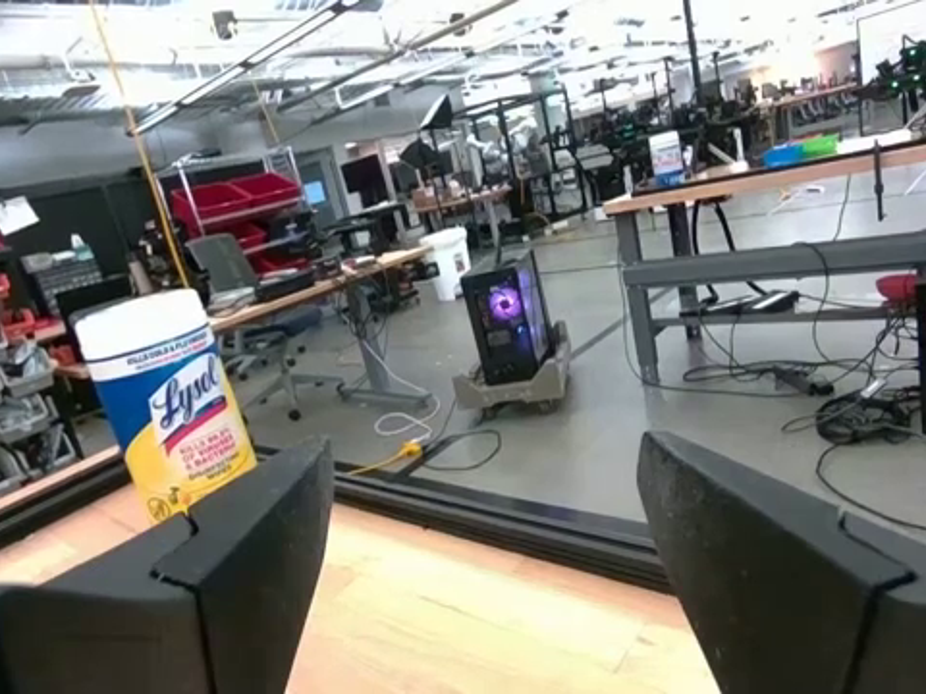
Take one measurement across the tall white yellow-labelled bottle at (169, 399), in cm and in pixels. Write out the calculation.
Actual span ≈ 9.7 cm
Edge pixels: (110, 422), (224, 379)
Span in the image = sqrt((224 - 110)^2 + (422 - 379)^2) = 122 px
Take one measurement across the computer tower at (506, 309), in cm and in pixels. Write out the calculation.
Actual span ≈ 48.6 cm
Edge pixels: (497, 266), (523, 380)
Span in the image = sqrt((523 - 497)^2 + (380 - 266)^2) = 117 px
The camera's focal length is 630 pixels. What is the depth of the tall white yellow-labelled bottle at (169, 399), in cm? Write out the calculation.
Depth = focal length * actual span / span in the image = 630 * 9.7 / 122 = 50.1 cm
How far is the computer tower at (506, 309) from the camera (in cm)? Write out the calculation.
Depth = focal length * actual span / span in the image = 630 * 48.6 / 117 = 261.7 cm
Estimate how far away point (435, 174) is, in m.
4.604
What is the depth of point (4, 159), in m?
4.279
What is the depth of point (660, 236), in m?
2.720
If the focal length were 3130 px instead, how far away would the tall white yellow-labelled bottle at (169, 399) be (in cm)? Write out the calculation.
Depth = focal length * actual span / span in the image = 3130 * 9.7 / 122 = 248.9 cm
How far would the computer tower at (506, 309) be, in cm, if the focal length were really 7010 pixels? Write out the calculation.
Depth = focal length * actual span / span in the image = 7010 * 48.6 / 117 = 2911.8 cm
